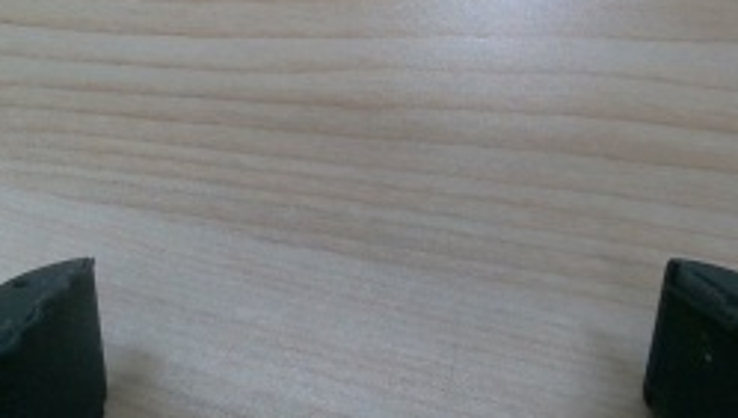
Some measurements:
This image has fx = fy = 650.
Q1. Tell me how far it is between pixel x=16, y=256 and pixel x=37, y=7. In m, please. Number only.
A1. 0.062

Q2. Tell me the depth offset from pixel x=297, y=413 to pixel x=410, y=66. In m, please. Number only.
A2. 0.038

Q3. For this photo, is pixel x=16, y=256 or pixel x=45, y=75 closer to the camera?
A3. pixel x=16, y=256

Q4. what is distance of pixel x=37, y=7 to the camera
In m, please. Number only.
A4. 0.138

